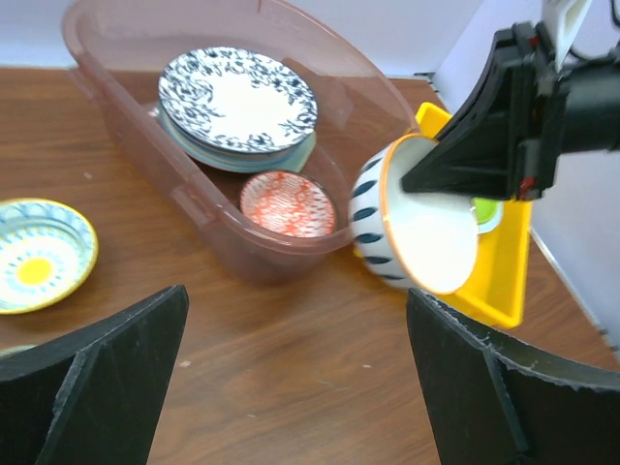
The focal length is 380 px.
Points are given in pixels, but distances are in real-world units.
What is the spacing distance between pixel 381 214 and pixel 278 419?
28.4 cm

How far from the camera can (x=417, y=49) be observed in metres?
0.839

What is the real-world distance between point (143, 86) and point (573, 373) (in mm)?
597

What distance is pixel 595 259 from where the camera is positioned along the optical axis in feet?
2.201

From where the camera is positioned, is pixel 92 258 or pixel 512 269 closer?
pixel 92 258

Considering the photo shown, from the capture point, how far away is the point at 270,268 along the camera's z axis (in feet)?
1.462

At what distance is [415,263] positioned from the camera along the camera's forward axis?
267mm

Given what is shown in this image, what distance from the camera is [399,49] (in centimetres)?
82.0

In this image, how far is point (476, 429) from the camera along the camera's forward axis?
0.287 feet

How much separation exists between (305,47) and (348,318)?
40.5cm

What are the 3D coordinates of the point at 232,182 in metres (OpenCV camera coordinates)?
(-0.120, -0.076, 0.543)

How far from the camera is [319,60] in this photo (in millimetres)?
572

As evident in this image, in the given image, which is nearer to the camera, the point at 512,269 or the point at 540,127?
the point at 540,127

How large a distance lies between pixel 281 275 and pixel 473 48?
709 millimetres

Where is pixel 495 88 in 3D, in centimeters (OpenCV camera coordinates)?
(10.7, -8.8, 22.4)

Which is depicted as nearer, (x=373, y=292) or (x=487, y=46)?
(x=373, y=292)

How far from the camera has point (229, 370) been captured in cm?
41.1

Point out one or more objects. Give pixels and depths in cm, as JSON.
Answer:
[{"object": "small round blue-and-yellow bowl", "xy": [39, 257], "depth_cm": 39.9}]
